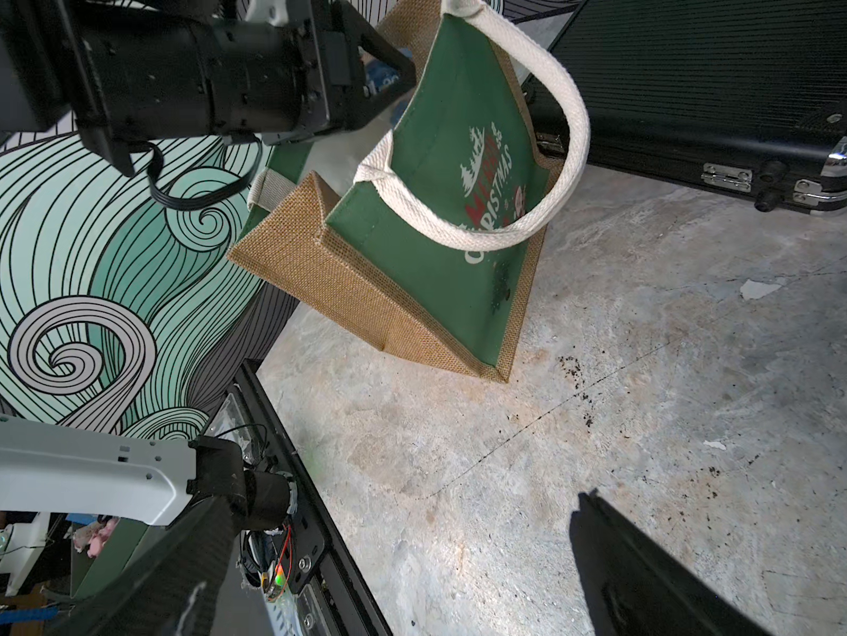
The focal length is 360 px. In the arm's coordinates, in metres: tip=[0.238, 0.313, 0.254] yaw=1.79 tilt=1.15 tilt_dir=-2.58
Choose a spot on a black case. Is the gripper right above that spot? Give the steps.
Black case: at (737, 96)
Going straight down, the gripper lands at: (596, 550)
Offset right in the image ≈ 0.185 m
Offset up in the image ≈ 0.269 m
Image right, in the arm's axes = (cos(yaw), sin(yaw)) = (cos(1.79), sin(1.79)) = (-0.217, 0.976)
Image up, in the arm's axes = (-sin(yaw), cos(yaw)) = (-0.976, -0.217)
Move = offset right × image right + offset up × image up = 0.185 × (-0.217, 0.976) + 0.269 × (-0.976, -0.217) = (-0.303, 0.122) m
Target = tip + move = (0.238, 0.313) + (-0.303, 0.122) = (-0.065, 0.435) m
Distance to move = √((-0.303)² + 0.122²) = 0.327 m
Lined up (within 0.02 m)? 0.327 ≥ 0.02, so no
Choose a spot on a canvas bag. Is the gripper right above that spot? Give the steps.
Canvas bag: at (423, 283)
Going straight down, the gripper lands at: (596, 550)
Offset right in the image ≈ -0.048 m
Offset up in the image ≈ 0.158 m
Image right, in the arm's axes = (cos(yaw), sin(yaw)) = (cos(1.79), sin(1.79)) = (-0.217, 0.976)
Image up, in the arm's axes = (-sin(yaw), cos(yaw)) = (-0.976, -0.217)
Move = offset right × image right + offset up × image up = -0.048 × (-0.217, 0.976) + 0.158 × (-0.976, -0.217) = (-0.144, -0.081) m
Target = tip + move = (0.238, 0.313) + (-0.144, -0.081) = (0.094, 0.232) m
Distance to move = √((-0.144)² + (-0.081)²) = 0.165 m
Lined up (within 0.02 m)? 0.165 ≥ 0.02, so no
